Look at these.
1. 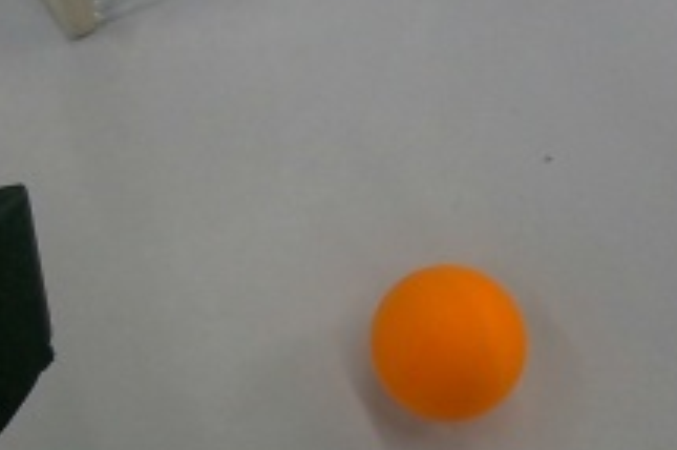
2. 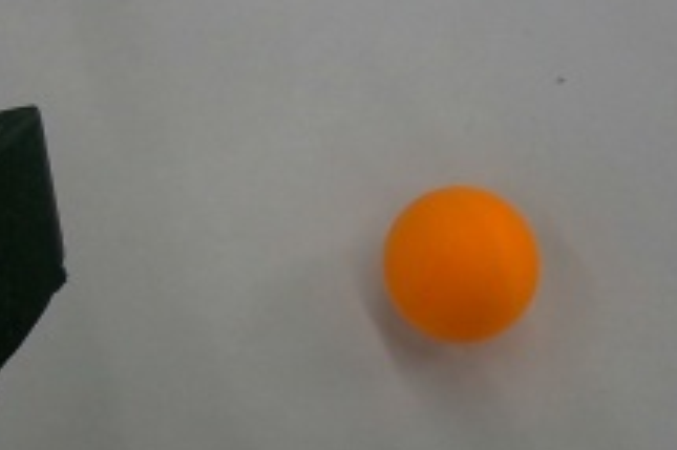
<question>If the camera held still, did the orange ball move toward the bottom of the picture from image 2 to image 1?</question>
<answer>Yes</answer>
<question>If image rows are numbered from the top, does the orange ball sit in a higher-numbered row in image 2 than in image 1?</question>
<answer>No</answer>
